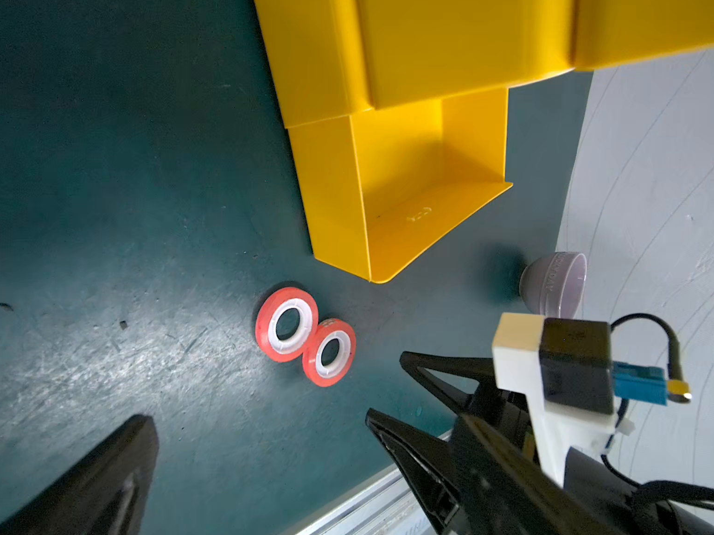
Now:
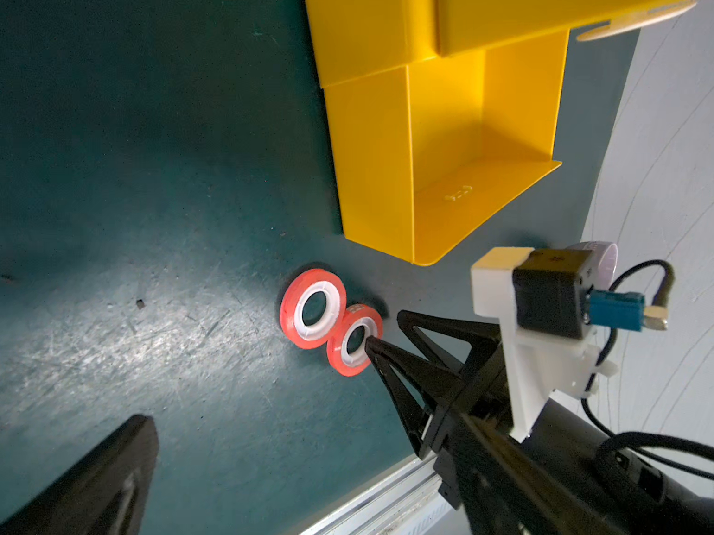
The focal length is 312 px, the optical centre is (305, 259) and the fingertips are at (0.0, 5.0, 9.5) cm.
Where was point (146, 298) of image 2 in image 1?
[128, 319]
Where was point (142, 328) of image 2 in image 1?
[125, 346]
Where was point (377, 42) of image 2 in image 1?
[326, 94]
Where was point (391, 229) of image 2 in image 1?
[351, 252]
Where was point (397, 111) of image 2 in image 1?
[346, 152]
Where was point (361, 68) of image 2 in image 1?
[315, 114]
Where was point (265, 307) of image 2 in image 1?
[240, 324]
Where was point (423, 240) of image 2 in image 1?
[378, 261]
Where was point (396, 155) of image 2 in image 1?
[348, 189]
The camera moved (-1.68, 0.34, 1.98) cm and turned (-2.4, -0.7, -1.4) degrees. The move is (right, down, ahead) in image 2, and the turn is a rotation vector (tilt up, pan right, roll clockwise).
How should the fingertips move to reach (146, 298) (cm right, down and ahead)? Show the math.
Same point in image 1: (128, 319)
Lens distortion: small
Without the rotation = (128, 319) rotated by (2.4, 0.7, 1.4) degrees = (133, 301)
Disparity in x = 133 - 146 = -13 px
Pixels from centre = 133 - 305 = -172 px
Depth = (focal length · move right - pixels from centre · move ahead) / disparity = (312 · (-1.68) - (-172) · 1.98) / (-13) = (-524.16 - (-340.56)) / (-13) = -183.6 / (-13) = 14.1 cm
Right of the camera ≈ -7.2 cm
Down from the camera ≈ 1.6 cm
From the fingertips = (right, down, depth) - fingertips = (-7.2, 1.6, 14.1) - (0.0, 5.0, 9.5) = (-7.2, -3.4, 4.6) cm
Between the fingers? no
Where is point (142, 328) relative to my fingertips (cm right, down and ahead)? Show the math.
Same point in image 1: (125, 346)
Lens distortion: small
Without the rotation = (125, 346) rotated by (2.4, 0.7, 1.4) degrees = (130, 327)
Disparity in x = 130 - 142 = -12 px
Pixels from centre = 130 - 305 = -175 px
Depth = (focal length · move right - pixels from centre · move ahead) / disparity = (312 · (-1.68) - (-175) · 1.98) / (-12) = (-524.16 - (-346.5)) / (-12) = -177.66 / (-12) = 14.8 cm
Right of the camera ≈ -7.7 cm
Down from the camera ≈ 3.0 cm
From the fingertips = (right, down, depth) - fingertips = (-7.7, 3.0, 14.8) - (0.0, 5.0, 9.5) = (-7.7, -2.0, 5.3) cm
Between the fingers? no
